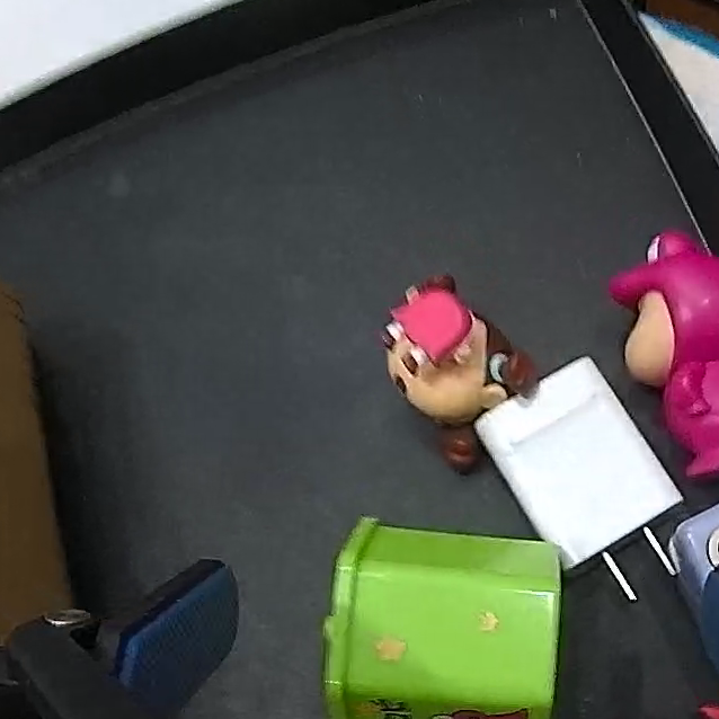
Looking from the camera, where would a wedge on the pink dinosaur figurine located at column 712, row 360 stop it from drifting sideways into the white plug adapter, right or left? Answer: left
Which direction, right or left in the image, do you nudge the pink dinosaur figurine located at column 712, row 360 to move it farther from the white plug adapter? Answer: right
